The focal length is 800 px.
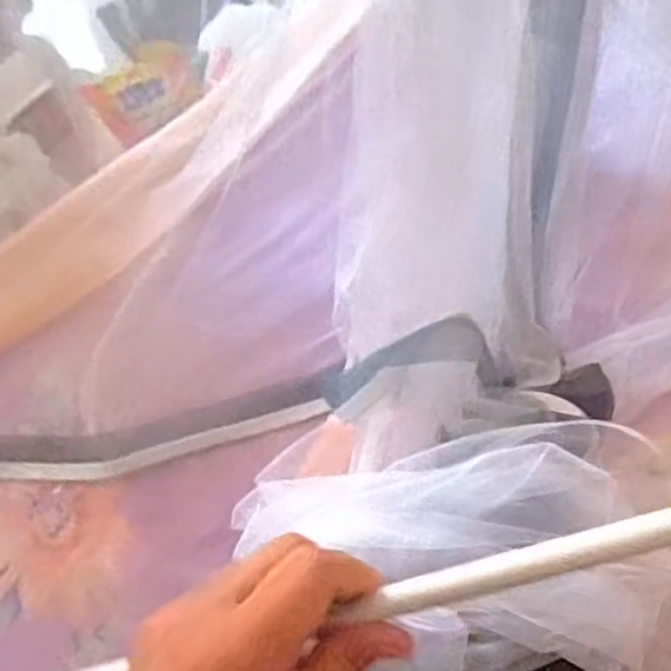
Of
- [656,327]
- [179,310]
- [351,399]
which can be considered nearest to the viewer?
[351,399]

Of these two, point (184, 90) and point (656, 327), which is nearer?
point (656, 327)

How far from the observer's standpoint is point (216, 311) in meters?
0.92

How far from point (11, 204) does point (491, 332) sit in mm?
990

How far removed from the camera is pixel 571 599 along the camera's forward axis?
57.3cm

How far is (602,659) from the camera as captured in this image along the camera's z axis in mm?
595

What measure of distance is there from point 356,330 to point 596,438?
24.8cm

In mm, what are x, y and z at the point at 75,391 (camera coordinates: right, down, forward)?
(-261, 68, 899)

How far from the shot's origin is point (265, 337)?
3.057 ft

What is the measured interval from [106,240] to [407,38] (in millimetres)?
412

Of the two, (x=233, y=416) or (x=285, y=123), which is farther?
(x=285, y=123)

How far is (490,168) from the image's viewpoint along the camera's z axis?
2.535 feet

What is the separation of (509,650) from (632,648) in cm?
13.2

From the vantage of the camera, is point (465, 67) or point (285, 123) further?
point (285, 123)

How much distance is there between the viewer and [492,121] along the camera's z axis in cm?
76.1

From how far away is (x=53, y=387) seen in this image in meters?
0.91

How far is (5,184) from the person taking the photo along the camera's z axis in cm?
150.8

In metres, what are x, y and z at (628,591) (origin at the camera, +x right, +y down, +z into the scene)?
(0.235, 0.205, 0.592)

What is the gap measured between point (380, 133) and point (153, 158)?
339 millimetres

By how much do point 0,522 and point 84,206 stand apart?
354 mm

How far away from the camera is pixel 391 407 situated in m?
0.71

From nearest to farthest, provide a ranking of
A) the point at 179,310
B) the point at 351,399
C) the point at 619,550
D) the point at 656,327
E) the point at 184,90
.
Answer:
the point at 619,550, the point at 351,399, the point at 656,327, the point at 179,310, the point at 184,90

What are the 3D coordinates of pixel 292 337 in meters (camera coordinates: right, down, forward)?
(-0.042, 0.009, 0.942)
